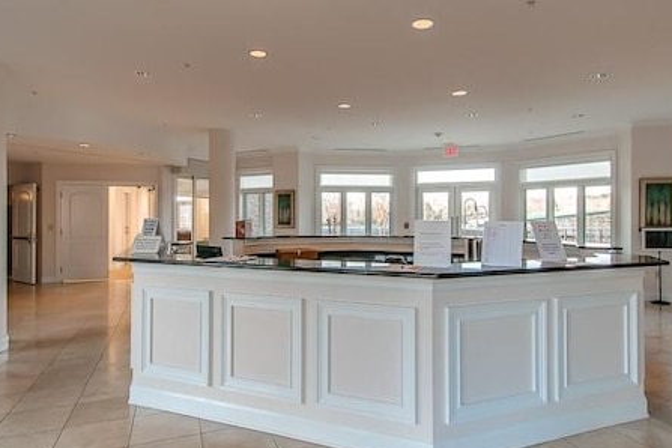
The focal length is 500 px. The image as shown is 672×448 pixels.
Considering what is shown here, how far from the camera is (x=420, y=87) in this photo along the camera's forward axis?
5.60 metres

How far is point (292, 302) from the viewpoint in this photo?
2.99 meters

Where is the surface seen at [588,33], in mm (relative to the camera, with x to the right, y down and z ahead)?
(2002, -1512, 3972)

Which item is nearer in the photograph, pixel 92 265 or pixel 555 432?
pixel 555 432

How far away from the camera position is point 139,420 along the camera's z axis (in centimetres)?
322

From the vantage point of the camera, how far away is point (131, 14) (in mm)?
3498

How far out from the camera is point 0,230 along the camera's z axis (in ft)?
15.6

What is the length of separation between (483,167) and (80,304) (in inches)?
315

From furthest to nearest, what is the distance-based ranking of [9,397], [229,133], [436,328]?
[229,133] → [9,397] → [436,328]

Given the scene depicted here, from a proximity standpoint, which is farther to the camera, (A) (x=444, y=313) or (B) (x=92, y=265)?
(B) (x=92, y=265)

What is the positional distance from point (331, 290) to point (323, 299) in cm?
7

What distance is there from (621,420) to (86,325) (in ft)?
18.1

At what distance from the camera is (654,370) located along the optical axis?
170 inches

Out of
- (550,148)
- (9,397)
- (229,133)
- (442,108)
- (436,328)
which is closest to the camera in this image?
(436,328)

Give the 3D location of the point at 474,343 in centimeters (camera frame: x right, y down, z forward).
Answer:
(75, 65, 275)

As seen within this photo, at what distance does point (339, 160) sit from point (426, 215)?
2.32 metres

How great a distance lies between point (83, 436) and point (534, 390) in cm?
266

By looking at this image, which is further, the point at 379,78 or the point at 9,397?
the point at 379,78

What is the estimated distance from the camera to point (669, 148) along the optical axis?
7.83 metres

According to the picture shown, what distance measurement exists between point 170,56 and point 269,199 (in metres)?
6.87

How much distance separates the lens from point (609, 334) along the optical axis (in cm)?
319

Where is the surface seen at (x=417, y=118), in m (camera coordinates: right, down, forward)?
(1.18, -1.56, 7.30)

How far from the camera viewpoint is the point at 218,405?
126 inches
